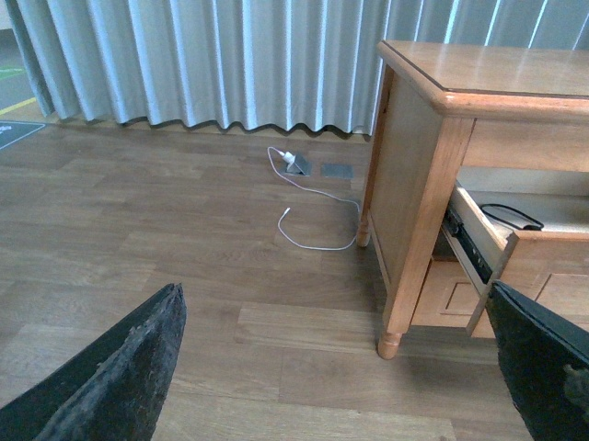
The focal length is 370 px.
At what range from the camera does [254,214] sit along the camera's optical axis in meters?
1.143

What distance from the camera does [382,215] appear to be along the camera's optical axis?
77.9 cm

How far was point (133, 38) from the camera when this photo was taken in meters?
1.452

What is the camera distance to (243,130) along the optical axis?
1.762 metres

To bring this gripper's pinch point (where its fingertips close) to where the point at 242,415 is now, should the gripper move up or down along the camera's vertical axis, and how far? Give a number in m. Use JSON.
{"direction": "down", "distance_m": 0.299}

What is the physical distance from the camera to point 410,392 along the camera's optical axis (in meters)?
0.656

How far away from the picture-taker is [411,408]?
24.89 inches

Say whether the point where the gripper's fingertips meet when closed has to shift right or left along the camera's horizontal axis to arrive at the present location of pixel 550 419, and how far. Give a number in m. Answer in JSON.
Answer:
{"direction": "right", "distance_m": 0.044}

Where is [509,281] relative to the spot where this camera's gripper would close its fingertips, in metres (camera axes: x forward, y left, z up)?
(0.265, -0.207, -0.035)

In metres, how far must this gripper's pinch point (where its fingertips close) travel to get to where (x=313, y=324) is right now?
0.712

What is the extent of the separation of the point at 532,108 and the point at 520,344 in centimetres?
41.1

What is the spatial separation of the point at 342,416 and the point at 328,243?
0.495 m

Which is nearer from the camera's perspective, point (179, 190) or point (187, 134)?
point (179, 190)

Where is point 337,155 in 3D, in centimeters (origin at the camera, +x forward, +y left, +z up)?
(154.5, -18.0, 29.4)

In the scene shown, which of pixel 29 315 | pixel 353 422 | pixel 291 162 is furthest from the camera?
pixel 291 162

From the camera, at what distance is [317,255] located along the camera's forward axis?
0.986 meters

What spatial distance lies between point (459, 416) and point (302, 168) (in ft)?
3.262

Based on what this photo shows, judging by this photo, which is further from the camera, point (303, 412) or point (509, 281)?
point (303, 412)

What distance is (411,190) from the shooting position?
1.785 ft

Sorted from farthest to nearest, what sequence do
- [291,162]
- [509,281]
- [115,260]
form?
[291,162]
[115,260]
[509,281]

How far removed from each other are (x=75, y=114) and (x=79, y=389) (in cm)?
203.1

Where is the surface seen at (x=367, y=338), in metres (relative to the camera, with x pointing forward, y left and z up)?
(0.758, -0.151, -0.234)

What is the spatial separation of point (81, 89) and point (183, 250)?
3.641 feet

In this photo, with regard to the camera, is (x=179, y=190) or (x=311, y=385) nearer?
(x=311, y=385)

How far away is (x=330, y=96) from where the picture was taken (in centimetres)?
162.7

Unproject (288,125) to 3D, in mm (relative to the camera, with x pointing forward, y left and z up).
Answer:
(1681, 27, 459)

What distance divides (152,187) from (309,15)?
900mm
